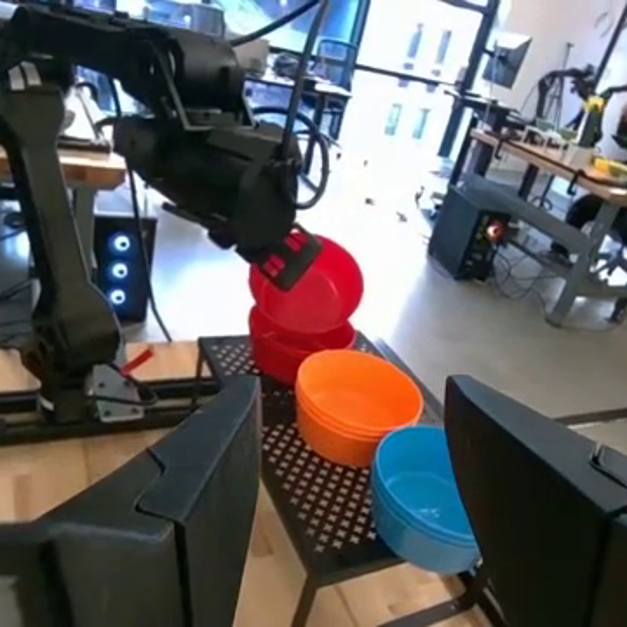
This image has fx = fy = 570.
Prompt: Is the blue bowl near (x=413, y=476) leftward or rightward of the gripper?
Response: Right.

Prompt: tell me up or down in the wrist image to point at the blue bowl near (x=413, y=476)
Response: Down.

Prompt: Would the gripper still be short of the blue bowl near (x=413, y=476) after advancing 600 millimetres in the direction it points?
Response: No.

